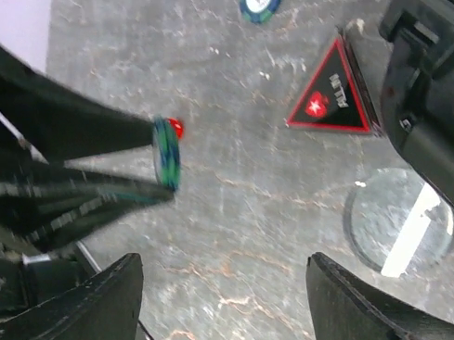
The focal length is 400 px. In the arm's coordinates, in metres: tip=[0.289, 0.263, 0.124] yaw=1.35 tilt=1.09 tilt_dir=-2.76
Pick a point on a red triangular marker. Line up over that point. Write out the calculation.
Red triangular marker: at (332, 107)
Spot straight below the gripper: (372, 235)
Error right in the picture: about -0.025 m
Error up in the picture: about 0.073 m
Picture right, in the arm's axes = (cos(yaw), sin(yaw)) = (cos(1.35), sin(1.35)) = (0.219, 0.976)
Picture up, in the arm's axes = (-sin(yaw), cos(yaw)) = (-0.976, 0.219)
Move = error right * picture right + error up * picture up = -0.025 * (0.219, 0.976) + 0.073 * (-0.976, 0.219) = (-0.077, -0.008) m
Goal = tip + move = (0.289, 0.263) + (-0.077, -0.008) = (0.212, 0.255) m
Distance to move = sqrt((-0.077)^2 + (-0.008)^2) = 0.077 m
Lined up already (within 0.02 m)? 0.077 >= 0.02, so no
